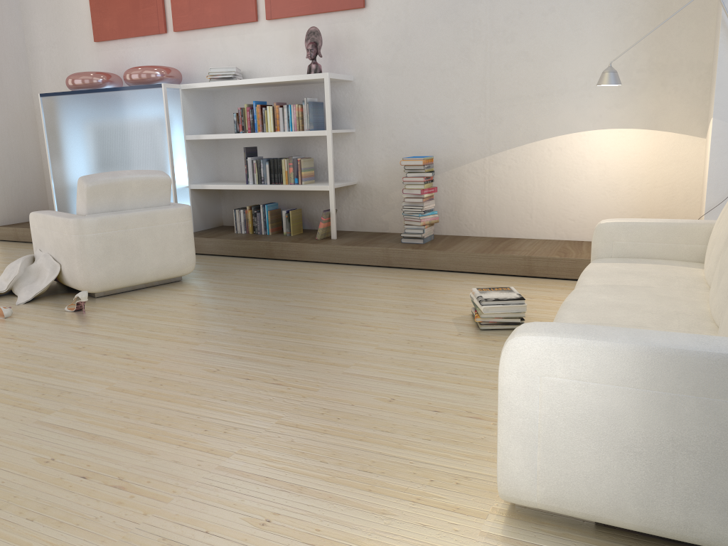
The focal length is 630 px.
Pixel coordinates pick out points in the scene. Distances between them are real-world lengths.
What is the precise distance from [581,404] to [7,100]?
7.56m

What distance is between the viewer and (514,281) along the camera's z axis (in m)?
4.47

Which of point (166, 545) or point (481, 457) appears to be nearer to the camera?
point (166, 545)

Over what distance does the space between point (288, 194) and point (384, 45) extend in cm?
167

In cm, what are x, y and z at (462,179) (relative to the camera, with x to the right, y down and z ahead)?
(84, -80, 536)

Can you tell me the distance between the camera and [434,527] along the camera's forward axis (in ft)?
5.74

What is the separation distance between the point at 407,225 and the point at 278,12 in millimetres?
2350

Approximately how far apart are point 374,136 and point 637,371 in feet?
14.5

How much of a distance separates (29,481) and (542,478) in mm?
1617

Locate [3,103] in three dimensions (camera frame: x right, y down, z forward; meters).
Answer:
(-4.06, -1.91, 7.10)

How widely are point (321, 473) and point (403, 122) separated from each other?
399 centimetres

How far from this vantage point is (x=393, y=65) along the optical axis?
17.8ft

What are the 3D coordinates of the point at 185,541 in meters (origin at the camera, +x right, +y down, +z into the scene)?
(-0.49, 0.73, 1.72)

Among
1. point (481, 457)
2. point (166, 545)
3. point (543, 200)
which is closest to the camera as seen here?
point (166, 545)

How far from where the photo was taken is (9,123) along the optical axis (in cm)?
718

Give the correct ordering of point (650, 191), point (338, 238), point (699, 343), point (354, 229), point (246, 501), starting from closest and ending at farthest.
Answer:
point (699, 343) < point (246, 501) < point (650, 191) < point (338, 238) < point (354, 229)

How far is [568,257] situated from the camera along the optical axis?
445cm

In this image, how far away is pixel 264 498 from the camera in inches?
75.5

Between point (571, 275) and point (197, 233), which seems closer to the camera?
point (571, 275)

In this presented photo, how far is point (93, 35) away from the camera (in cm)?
677

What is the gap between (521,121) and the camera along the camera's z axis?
5049 mm

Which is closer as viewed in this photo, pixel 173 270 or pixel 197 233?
pixel 173 270

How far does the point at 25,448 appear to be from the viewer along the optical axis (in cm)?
228
